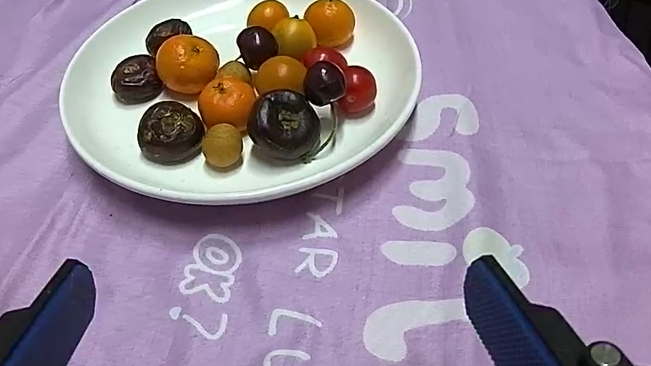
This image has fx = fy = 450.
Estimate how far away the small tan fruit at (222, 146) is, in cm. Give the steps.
Actual size ≈ 2.8 cm
Edge pixels: (222, 123), (222, 171)
Size in pixels = 171 − 123 = 48 px
Distance from the camera = focal length × actual size / size in pixels = 450 × 2.8 / 48 = 26.2 cm
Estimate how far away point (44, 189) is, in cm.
26.6
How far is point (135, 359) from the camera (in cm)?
18.9
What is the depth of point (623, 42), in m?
0.343
